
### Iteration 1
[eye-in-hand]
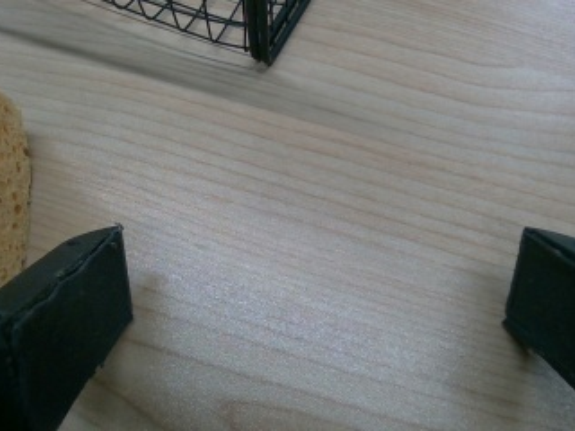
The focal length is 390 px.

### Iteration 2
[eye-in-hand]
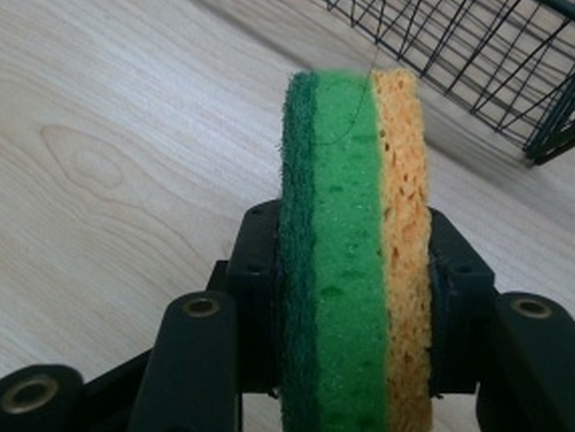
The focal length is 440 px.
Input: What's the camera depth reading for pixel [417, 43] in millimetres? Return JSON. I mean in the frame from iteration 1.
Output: {"result_mm": 138}
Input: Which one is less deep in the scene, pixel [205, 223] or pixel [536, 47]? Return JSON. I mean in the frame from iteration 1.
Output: {"result": "pixel [205, 223]"}
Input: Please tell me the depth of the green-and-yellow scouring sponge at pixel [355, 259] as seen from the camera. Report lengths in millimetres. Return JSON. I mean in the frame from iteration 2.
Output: {"result_mm": 71}
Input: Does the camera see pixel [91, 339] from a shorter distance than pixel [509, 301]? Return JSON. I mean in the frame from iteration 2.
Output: {"result": false}
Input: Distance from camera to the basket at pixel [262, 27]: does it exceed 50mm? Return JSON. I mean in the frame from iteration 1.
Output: {"result": true}
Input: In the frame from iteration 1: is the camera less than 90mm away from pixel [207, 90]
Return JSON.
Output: {"result": false}
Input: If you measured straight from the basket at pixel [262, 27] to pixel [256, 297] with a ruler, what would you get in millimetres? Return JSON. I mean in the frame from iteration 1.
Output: {"result_mm": 80}
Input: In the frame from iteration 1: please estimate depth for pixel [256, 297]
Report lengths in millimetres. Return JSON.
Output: {"result_mm": 98}
